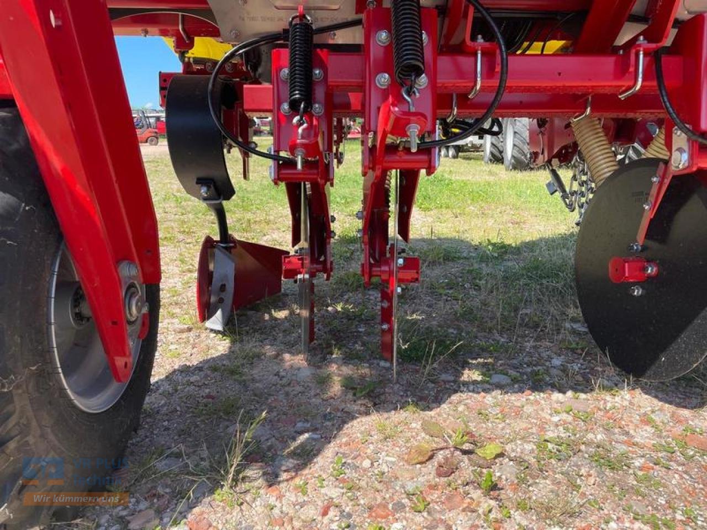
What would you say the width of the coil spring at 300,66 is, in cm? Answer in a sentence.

Side to side, the width of the coil spring at 300,66 is about 6 cm.

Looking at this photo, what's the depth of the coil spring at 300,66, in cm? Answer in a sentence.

The range from the camera to the coil spring at 300,66 is 202 cm.

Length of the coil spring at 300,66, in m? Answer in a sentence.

Along its longest axis, the coil spring at 300,66 measures 0.26 m.

